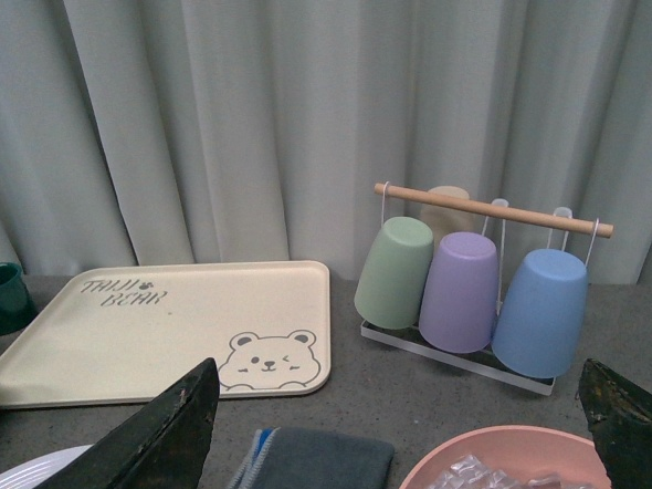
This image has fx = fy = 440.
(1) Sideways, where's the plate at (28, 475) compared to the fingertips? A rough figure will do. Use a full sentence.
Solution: The TCP must translate sideways to align with the plate at (28, 475), by 28 cm left.
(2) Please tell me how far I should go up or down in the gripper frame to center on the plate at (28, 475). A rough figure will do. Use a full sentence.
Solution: In end-effector coordinates, the vertical delta from the gripper's pointing axis to the plate at (28, 475) is 26 cm down.
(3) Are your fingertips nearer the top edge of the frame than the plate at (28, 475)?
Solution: Yes.
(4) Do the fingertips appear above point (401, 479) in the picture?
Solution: Yes.
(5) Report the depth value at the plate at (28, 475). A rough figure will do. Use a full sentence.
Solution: The plate at (28, 475) is at a depth of 37 cm.
